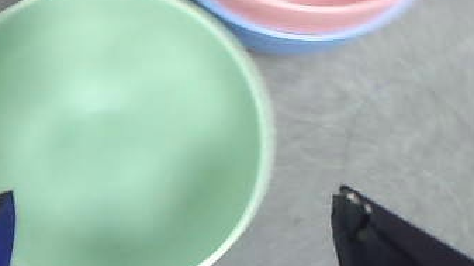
left/right shift for the green bowl at column 103, row 102: 1.7 inches left.
the blue bowl at column 269, row 41 left or right of hand: Right.
approach-axis distance from the gripper tips to the blue bowl at column 269, row 41: 8.5 inches.
the green bowl at column 103, row 102 depth along approach from the fingertips: 9.1 inches.
